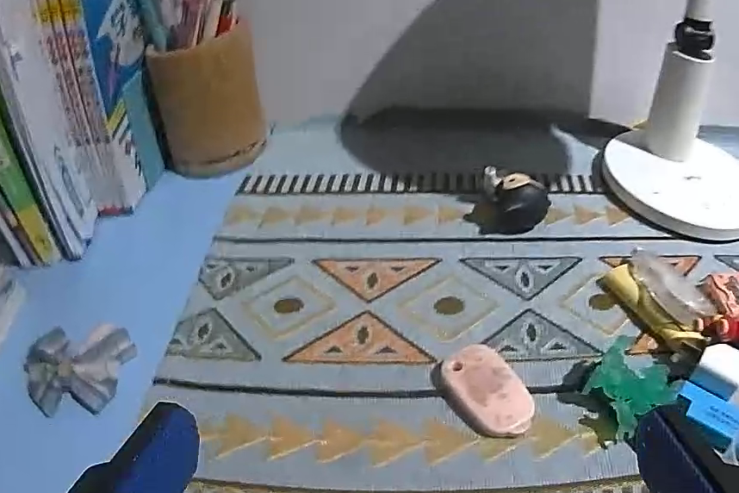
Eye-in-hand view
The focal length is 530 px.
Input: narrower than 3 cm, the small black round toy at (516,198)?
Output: Nope
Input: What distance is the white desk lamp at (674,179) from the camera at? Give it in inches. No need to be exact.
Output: 16 in
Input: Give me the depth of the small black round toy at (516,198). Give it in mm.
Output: 361 mm
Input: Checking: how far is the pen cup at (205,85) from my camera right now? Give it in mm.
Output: 392 mm
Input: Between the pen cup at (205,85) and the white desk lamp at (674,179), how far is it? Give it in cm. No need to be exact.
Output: 40 cm
